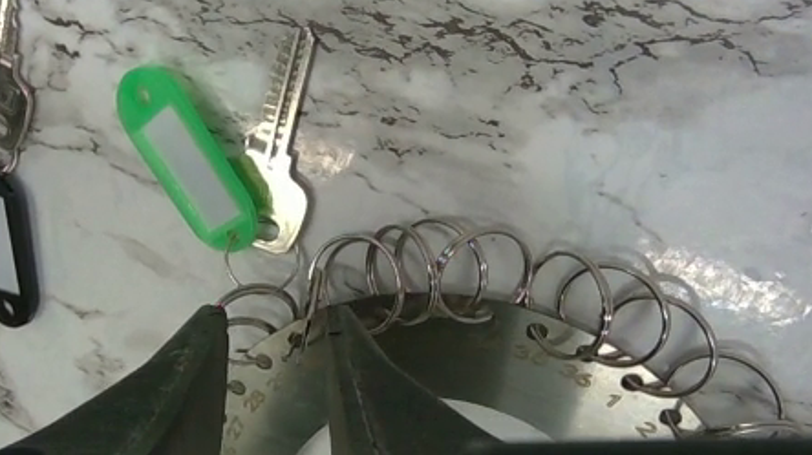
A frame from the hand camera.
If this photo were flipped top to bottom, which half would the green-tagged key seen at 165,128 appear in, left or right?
Left

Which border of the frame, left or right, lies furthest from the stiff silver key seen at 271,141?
Right

